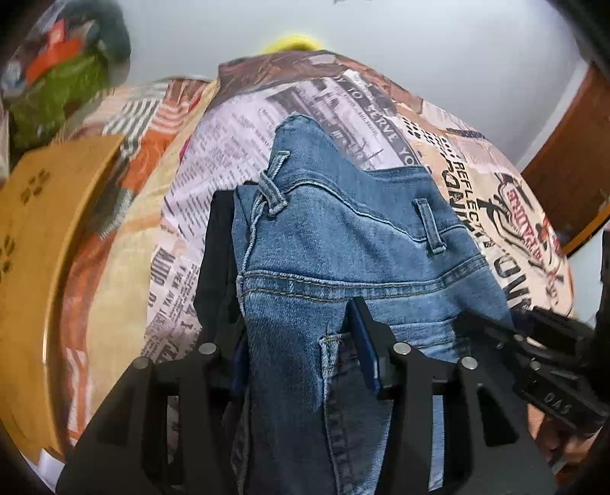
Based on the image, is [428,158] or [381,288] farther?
[428,158]

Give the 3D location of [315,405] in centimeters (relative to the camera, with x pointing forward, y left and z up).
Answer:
(8.6, -0.4, -7.1)

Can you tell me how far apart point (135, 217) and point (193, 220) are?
0.268 ft

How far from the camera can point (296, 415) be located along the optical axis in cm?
8.1

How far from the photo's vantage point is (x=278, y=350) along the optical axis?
0.089 meters

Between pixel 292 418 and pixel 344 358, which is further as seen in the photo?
pixel 344 358

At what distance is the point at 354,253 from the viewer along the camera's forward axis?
0.121 metres

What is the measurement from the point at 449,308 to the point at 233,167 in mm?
215

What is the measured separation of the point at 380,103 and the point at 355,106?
0.143 feet

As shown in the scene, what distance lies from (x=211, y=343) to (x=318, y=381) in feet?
0.160

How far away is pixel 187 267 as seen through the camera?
162 mm

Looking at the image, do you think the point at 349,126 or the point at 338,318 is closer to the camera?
the point at 338,318

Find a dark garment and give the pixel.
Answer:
(217,266)

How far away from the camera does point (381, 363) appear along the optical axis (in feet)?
0.238

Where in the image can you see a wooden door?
[572,160]

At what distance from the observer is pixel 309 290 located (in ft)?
0.333

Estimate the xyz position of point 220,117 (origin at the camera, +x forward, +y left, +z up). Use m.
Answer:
(0.238, 0.104, 0.154)

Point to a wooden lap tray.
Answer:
(38, 248)

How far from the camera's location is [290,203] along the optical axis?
0.370 feet

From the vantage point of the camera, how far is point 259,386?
0.270 feet
